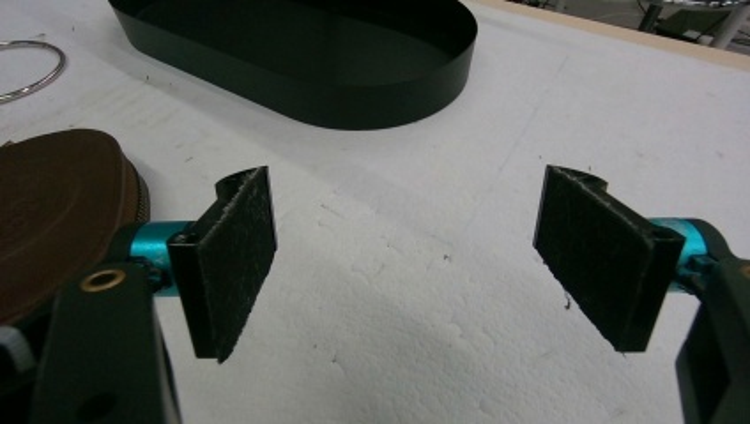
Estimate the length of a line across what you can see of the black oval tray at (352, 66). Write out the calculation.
Actual size ≈ 20.5 cm
Edge pixels: (170, 64), (469, 64)
Size in pixels = 469 - 170 = 299 px
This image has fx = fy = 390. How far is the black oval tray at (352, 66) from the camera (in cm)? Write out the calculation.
Distance = focal length × actual size / size in pixels = 390 × 20.5 / 299 = 26.7 cm
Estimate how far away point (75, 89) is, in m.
0.257
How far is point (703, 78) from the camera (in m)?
0.255
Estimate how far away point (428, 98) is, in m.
0.221
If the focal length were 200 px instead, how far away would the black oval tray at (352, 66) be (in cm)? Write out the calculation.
Distance = focal length × actual size / size in pixels = 200 × 20.5 / 299 = 13.7 cm
